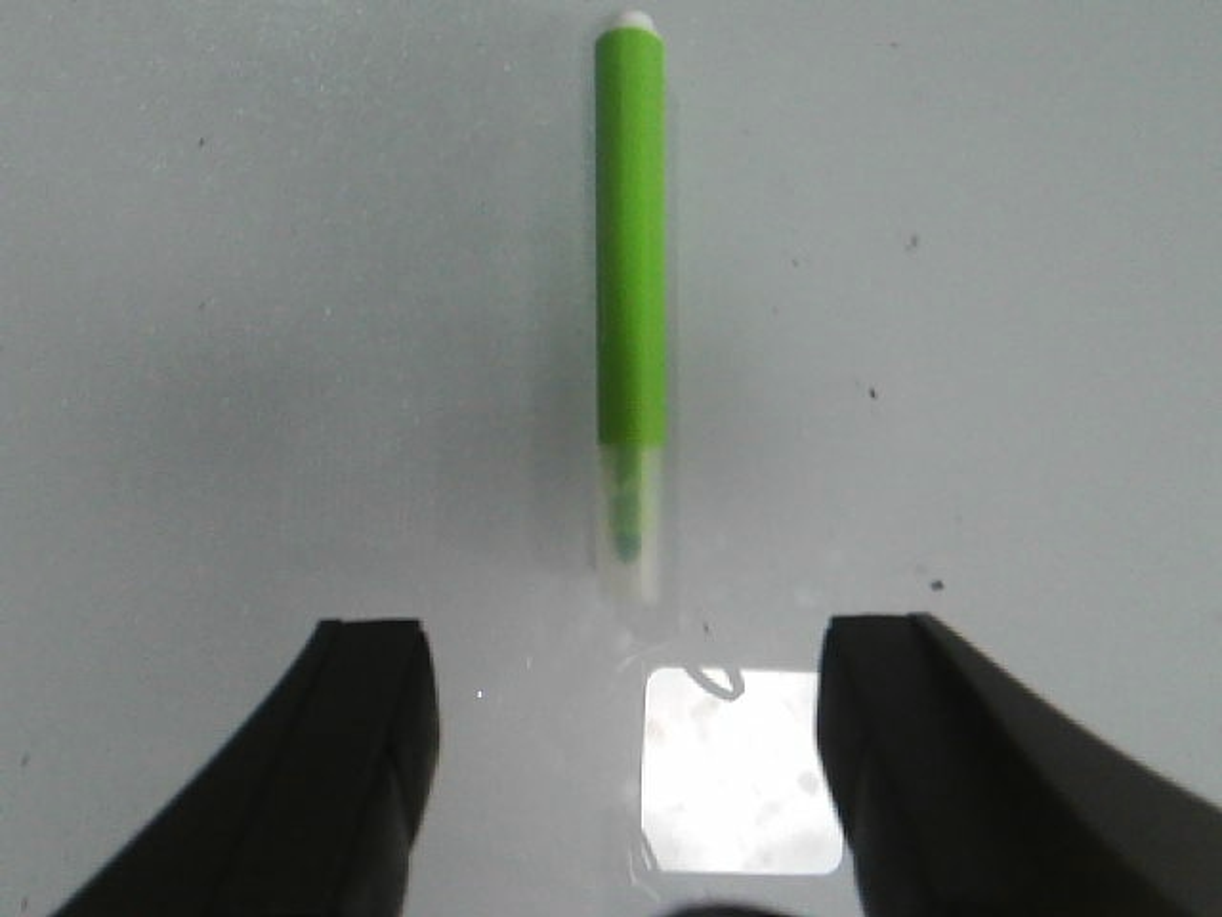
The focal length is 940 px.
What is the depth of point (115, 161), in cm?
22.5
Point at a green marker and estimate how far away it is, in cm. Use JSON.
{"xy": [631, 58], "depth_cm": 21.8}
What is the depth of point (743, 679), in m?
0.228
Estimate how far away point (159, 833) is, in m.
0.077
